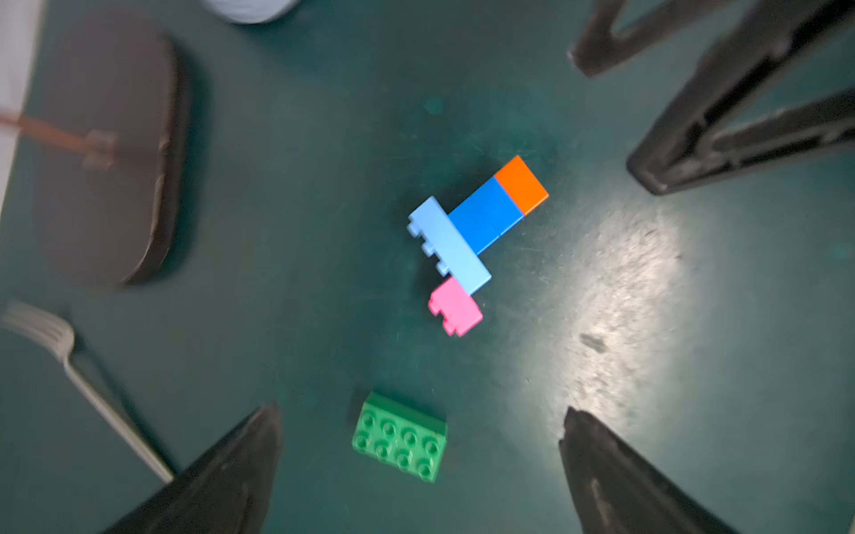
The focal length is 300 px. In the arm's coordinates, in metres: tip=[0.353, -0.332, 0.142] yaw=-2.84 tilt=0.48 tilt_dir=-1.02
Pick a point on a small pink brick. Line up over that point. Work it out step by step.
Small pink brick: at (449, 299)
Where the gripper would land: (447, 330)
Gap right in the picture ≈ 0.003 m
Gap up in the picture ≈ 0.026 m
Picture right, in the arm's axes = (cos(yaw), sin(yaw)) = (cos(-2.84), sin(-2.84)) = (-0.955, -0.297)
Picture up, in the arm's axes = (-sin(yaw), cos(yaw)) = (0.297, -0.955)
Move = gap right × picture right + gap up × picture up = 0.003 × (-0.955, -0.297) + 0.026 × (0.297, -0.955) = (0.005, -0.026) m
Target = tip + move = (0.353, -0.332) + (0.005, -0.026) = (0.358, -0.358) m
Length of the move = √(0.005² + (-0.026)²) = 0.026 m
Lined up to begin with (within 0.02 m)? 0.026 ≥ 0.02, so no
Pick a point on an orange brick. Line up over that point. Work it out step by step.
Orange brick: at (515, 176)
Where the gripper would land: (447, 330)
Gap right in the picture ≈ 0.042 m
Gap up in the picture ≈ 0.096 m
Picture right, in the arm's axes = (cos(yaw), sin(yaw)) = (cos(-2.84), sin(-2.84)) = (-0.955, -0.297)
Picture up, in the arm's axes = (-sin(yaw), cos(yaw)) = (0.297, -0.955)
Move = gap right × picture right + gap up × picture up = 0.042 × (-0.955, -0.297) + 0.096 × (0.297, -0.955) = (-0.012, -0.104) m
Target = tip + move = (0.353, -0.332) + (-0.012, -0.104) = (0.341, -0.436) m
Length of the move = √((-0.012)² + (-0.104)²) = 0.105 m
Lined up to begin with (within 0.02 m)? 0.105 ≥ 0.02, so no
